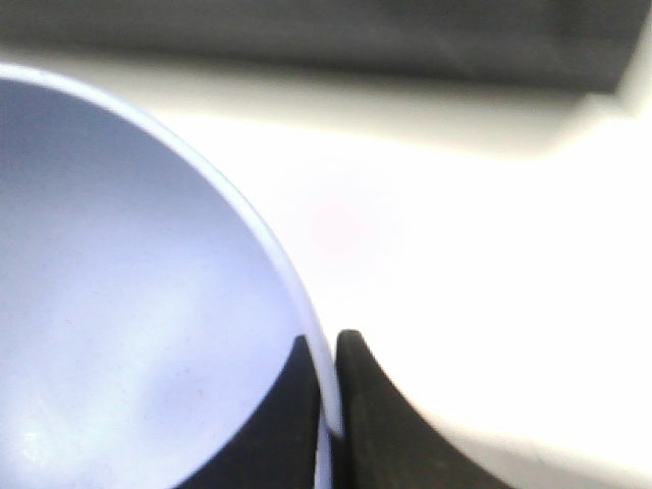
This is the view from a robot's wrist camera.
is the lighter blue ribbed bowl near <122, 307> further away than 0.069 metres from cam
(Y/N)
Y
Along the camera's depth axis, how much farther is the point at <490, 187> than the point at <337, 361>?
0.234 metres
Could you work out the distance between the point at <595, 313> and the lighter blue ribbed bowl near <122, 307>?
0.316 metres
